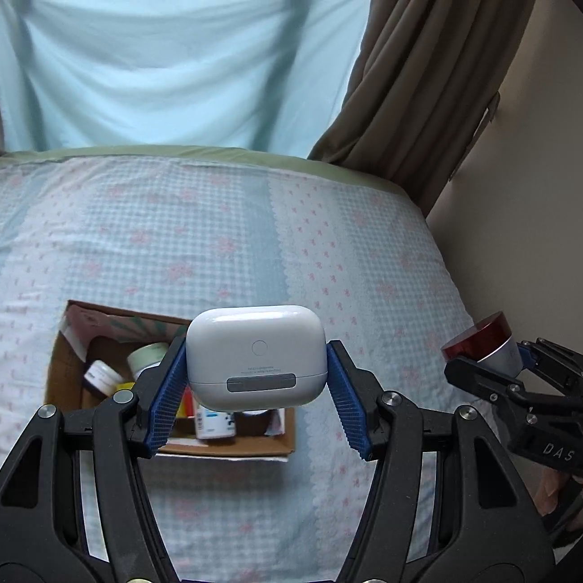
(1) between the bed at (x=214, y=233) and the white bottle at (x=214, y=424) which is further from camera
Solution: the bed
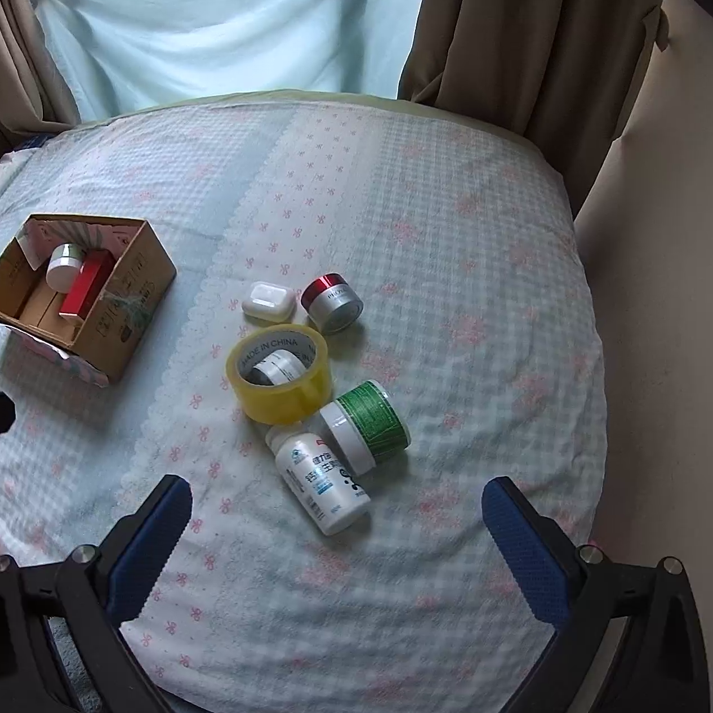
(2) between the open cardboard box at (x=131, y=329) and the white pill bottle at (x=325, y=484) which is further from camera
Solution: the open cardboard box
